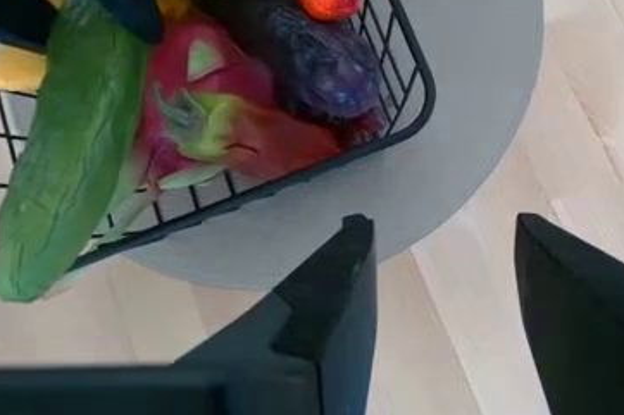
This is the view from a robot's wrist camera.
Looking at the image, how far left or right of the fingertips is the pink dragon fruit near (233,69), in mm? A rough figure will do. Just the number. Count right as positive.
-86

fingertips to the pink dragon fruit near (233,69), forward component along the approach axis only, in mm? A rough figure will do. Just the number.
170

